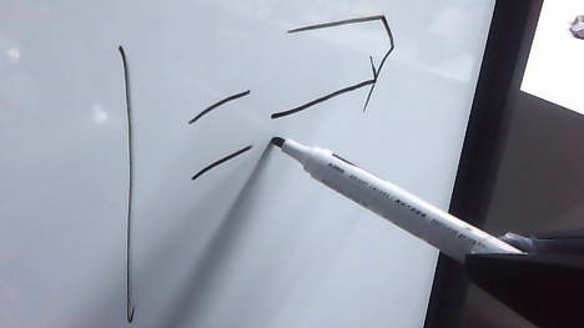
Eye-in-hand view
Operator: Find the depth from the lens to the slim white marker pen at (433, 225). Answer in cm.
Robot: 23.1 cm
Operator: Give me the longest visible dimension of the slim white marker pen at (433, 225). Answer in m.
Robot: 0.109 m
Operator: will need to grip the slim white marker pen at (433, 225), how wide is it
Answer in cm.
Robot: 1.4 cm
